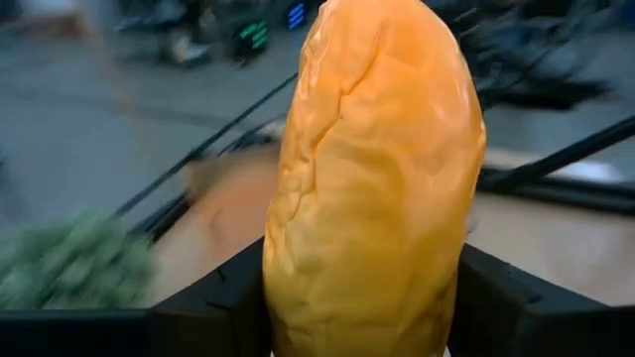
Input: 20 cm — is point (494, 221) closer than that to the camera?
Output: No.
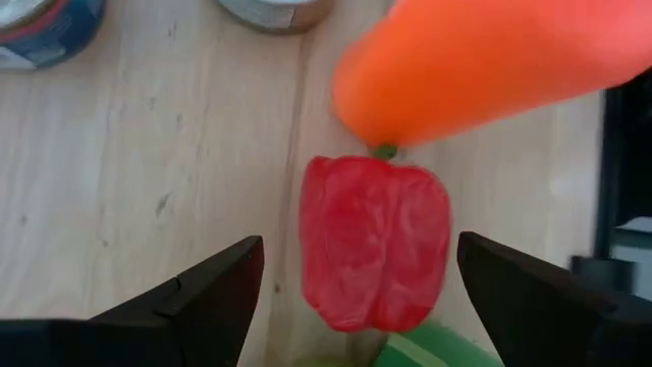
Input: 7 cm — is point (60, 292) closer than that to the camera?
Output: No.
